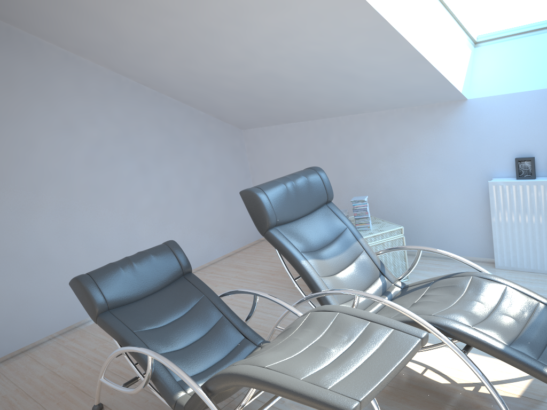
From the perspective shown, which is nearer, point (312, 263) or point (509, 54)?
point (312, 263)

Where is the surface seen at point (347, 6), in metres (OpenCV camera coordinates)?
(0.47, -1.27, 3.04)

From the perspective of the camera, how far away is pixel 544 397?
2.51 metres

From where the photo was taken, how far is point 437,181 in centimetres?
450

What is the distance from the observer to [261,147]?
595 centimetres

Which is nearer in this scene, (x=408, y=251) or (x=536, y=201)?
(x=536, y=201)

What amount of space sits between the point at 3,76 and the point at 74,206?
129 centimetres

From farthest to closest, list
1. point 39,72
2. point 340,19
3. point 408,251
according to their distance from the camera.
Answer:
point 408,251, point 39,72, point 340,19

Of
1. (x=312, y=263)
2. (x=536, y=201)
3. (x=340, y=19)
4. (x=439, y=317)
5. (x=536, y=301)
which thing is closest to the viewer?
(x=439, y=317)

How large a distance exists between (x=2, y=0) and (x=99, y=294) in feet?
8.37

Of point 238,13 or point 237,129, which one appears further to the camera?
point 237,129

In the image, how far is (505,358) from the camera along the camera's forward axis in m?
2.20

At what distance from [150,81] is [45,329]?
8.63 feet

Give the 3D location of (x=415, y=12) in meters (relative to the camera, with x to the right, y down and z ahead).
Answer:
(1.02, -1.38, 3.40)

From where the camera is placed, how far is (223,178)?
5.89 m

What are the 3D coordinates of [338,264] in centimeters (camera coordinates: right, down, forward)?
(43, 40, 317)

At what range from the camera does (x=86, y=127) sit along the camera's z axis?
4.63 m

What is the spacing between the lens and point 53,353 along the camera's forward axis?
411cm

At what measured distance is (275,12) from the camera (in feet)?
10.6

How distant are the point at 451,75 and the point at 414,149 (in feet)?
2.90

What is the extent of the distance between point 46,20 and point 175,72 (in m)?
1.16

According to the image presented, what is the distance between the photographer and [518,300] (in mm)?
2608

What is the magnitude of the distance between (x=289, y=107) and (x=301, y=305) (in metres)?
2.10
